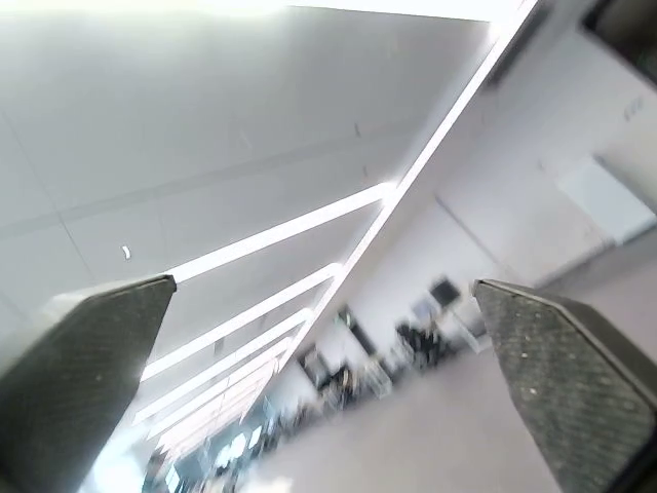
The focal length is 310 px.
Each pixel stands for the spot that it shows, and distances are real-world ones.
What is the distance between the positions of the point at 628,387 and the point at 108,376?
94 mm

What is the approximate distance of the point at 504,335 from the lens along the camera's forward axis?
79mm

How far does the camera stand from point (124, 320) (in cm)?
7.1

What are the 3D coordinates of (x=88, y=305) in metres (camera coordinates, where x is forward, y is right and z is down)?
(0.062, -0.047, 0.008)

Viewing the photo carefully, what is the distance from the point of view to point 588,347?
5.5 centimetres

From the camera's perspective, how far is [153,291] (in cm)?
8.4

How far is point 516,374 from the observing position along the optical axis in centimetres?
7.5

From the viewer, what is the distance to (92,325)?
0.204 feet

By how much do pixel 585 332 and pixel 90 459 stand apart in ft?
0.316

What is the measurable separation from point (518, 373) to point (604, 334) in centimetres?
2.2

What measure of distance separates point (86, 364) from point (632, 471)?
0.094m

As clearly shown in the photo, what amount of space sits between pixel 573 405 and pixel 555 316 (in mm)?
16

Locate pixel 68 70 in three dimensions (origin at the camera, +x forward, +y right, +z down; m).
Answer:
(1.250, -1.054, -0.788)

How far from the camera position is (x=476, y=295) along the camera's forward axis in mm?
94

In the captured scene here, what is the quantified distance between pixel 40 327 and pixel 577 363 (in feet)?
0.316

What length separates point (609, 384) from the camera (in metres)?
0.050

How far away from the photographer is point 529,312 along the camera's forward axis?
70 millimetres

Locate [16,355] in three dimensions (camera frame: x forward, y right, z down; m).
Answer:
(0.049, -0.049, 0.015)
